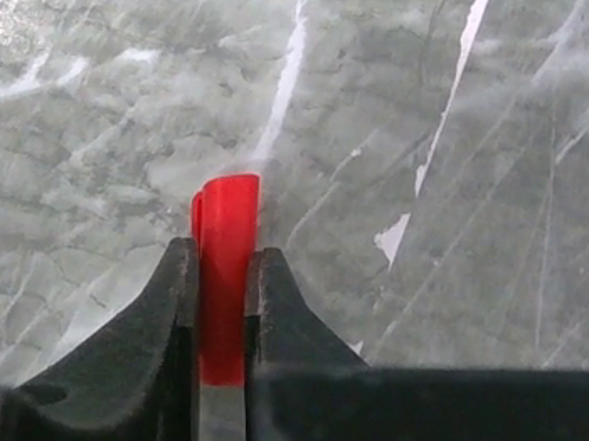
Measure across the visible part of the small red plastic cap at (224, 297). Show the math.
Actual span ≈ 4.1 cm
Endpoints: (224, 177), (224, 384)
Span in pixels = 384 - 177 = 207 px
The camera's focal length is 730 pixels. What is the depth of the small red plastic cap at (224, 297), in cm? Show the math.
Distance from the camera = focal length × actual span / span in pixels = 730 × 4.1 / 207 = 14.5 cm
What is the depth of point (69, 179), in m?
0.158
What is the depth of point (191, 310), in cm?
11.9
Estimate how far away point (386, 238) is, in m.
0.157
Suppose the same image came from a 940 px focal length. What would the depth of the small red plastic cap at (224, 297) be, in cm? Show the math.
Distance from the camera = focal length × actual span / span in pixels = 940 × 4.1 / 207 = 18.6 cm
